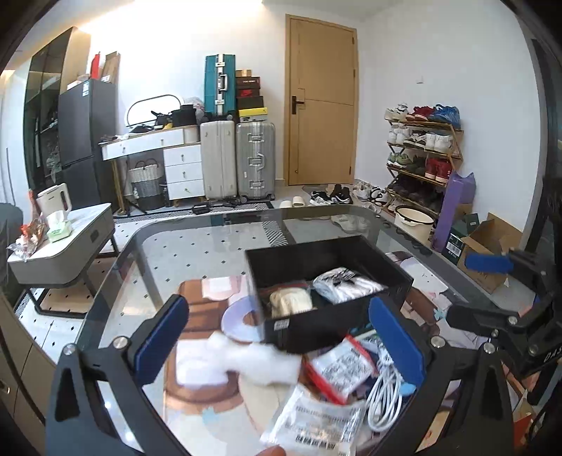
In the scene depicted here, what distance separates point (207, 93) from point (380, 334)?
1.98 meters

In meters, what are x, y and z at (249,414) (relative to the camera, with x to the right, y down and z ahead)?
(-0.028, 0.167, 0.145)

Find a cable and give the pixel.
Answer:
(384, 395)

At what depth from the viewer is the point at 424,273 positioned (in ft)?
1.11

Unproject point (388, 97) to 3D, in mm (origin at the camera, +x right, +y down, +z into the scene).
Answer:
(1134, -1423, 1713)

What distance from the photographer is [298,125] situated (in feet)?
7.23

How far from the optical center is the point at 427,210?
130.0 cm

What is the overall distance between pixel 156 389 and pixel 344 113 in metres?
2.79

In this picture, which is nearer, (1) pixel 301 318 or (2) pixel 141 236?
(1) pixel 301 318

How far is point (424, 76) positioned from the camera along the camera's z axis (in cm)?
119.4

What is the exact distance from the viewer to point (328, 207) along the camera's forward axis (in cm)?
65.7

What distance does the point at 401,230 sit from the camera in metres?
0.51

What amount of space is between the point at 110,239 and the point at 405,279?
134.9 centimetres

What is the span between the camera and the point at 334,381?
16.1cm

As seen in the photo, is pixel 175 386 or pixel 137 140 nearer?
pixel 175 386

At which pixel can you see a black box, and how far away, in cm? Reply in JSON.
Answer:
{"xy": [327, 280], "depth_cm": 27.7}

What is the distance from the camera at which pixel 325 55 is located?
1.84 meters

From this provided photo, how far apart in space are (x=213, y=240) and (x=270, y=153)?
60.05 inches

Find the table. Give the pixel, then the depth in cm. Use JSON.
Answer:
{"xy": [197, 246], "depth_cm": 43.5}

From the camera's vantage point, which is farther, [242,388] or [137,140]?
[137,140]
